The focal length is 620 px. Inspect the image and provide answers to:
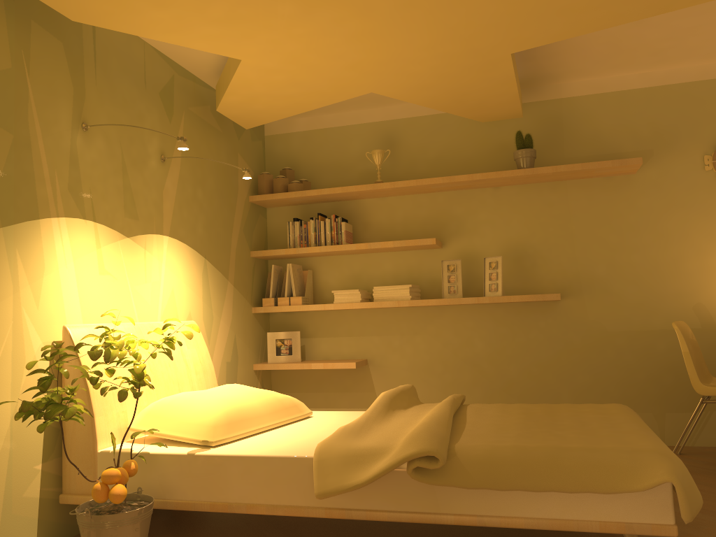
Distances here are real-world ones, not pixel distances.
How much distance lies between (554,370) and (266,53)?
8.80 ft

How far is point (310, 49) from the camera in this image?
294 centimetres

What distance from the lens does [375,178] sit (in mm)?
4517

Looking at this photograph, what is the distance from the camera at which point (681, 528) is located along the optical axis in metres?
2.43

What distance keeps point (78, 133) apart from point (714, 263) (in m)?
3.69

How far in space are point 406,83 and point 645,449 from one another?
226cm

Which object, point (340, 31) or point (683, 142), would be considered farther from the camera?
point (683, 142)

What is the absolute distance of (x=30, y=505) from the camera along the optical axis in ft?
7.92

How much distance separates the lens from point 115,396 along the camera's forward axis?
266cm

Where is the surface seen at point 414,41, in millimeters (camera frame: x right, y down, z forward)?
(264, -1063, 2904)

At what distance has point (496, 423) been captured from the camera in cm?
252

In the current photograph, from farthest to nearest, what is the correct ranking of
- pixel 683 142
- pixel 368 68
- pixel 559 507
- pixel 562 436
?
pixel 683 142 > pixel 368 68 > pixel 562 436 > pixel 559 507

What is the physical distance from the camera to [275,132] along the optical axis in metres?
4.76

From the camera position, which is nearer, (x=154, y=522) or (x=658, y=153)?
(x=154, y=522)

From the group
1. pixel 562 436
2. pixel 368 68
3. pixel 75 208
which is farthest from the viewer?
pixel 368 68

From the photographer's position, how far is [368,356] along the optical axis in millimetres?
4447

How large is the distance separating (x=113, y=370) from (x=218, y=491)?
612 millimetres

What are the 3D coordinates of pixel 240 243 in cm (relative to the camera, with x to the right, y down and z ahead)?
(-81, -17, 429)

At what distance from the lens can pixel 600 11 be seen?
268 cm

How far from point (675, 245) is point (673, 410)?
3.40 ft

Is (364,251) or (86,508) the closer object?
(86,508)

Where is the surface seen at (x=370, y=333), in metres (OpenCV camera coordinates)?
(0.09, 0.47, 4.45)

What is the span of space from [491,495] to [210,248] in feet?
8.02
